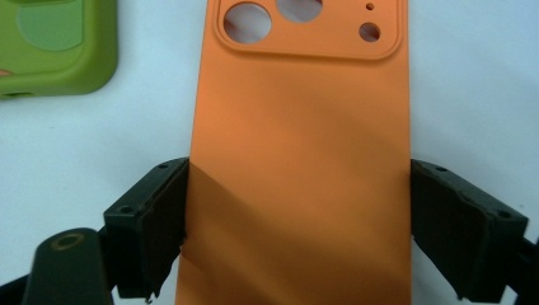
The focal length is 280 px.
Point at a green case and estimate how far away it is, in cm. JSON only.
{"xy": [59, 33], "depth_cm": 10.3}
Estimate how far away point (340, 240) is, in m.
0.08
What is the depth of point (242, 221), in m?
0.08
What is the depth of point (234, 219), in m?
0.08
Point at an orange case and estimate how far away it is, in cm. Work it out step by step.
Pixel: (298, 211)
Opposite edges: (191, 152), (408, 152)
Apparent size = 408 - 191 = 217 px
Real size ≈ 6.6 cm
Distance = focal length * real size / apparent size = 280 * 6.6 / 217 = 8.5 cm
